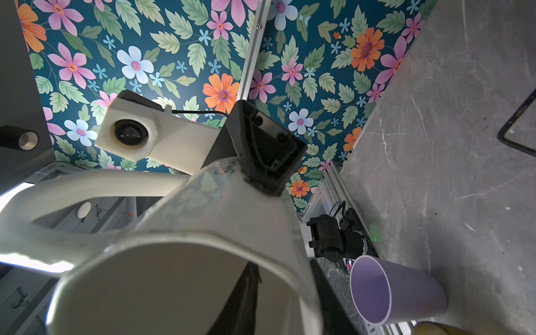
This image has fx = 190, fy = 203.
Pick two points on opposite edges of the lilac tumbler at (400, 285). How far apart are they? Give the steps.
Physical span ~ 13.9 cm
Edge pixels: (351, 293), (437, 280)
Span in pixels = sqrt((437 - 351)**2 + (293 - 280)**2) = 87 px
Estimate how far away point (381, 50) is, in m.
0.55
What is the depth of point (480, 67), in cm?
32.6
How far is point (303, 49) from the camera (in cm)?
53.9
